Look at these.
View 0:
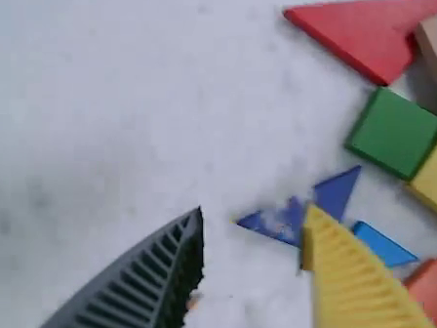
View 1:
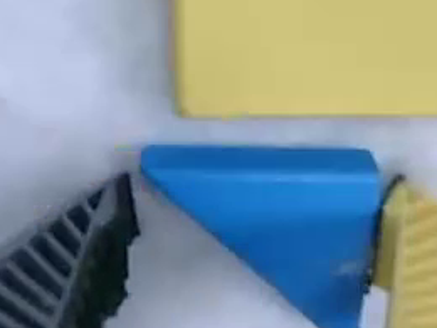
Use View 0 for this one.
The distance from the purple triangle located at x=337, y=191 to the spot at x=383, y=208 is 1.0 inches.
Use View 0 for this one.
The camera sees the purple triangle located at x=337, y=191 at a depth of 8.5 inches.
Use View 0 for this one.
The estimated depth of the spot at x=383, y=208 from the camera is 8.6 inches.
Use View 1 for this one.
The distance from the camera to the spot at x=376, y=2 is 3.7 inches.
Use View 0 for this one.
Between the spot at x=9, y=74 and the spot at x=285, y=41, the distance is 5.6 inches.
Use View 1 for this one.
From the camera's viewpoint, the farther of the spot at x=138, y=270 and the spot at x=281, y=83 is the spot at x=138, y=270.
